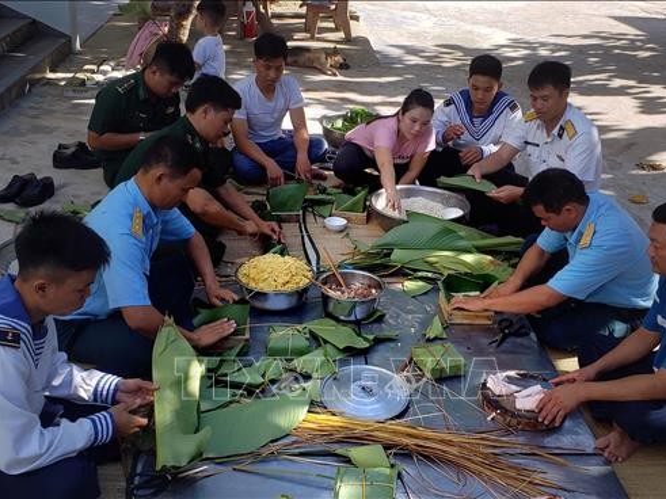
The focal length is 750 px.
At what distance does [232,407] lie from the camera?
2.77 meters

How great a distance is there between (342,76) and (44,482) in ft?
24.9

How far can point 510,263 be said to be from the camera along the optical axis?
4.23 metres

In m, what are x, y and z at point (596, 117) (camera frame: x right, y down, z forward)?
(2.84, -1.43, 8.02)

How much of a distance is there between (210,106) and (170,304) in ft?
3.65

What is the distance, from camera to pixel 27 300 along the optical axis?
2164 mm

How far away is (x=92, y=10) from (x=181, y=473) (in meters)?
11.6

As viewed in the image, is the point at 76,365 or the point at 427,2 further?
the point at 427,2

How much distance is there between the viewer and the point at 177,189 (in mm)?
2995

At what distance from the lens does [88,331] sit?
120 inches

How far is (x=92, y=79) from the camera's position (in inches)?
321

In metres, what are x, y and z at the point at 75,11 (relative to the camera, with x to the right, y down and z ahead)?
(-3.20, -2.95, 9.29)

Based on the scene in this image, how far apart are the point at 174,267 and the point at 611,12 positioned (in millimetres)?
14958

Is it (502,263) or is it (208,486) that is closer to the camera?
(208,486)

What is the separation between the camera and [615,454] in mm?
2811

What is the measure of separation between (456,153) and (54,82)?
5.05 m

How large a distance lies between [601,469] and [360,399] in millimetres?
916

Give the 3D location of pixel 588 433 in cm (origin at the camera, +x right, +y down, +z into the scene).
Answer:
(99, 71, 287)

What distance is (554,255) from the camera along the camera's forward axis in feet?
12.6

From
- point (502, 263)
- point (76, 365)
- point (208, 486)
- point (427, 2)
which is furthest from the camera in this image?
point (427, 2)

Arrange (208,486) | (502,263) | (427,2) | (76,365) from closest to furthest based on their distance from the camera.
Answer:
1. (208,486)
2. (76,365)
3. (502,263)
4. (427,2)

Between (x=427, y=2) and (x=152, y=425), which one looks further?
(x=427, y=2)

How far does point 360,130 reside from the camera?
16.8 feet
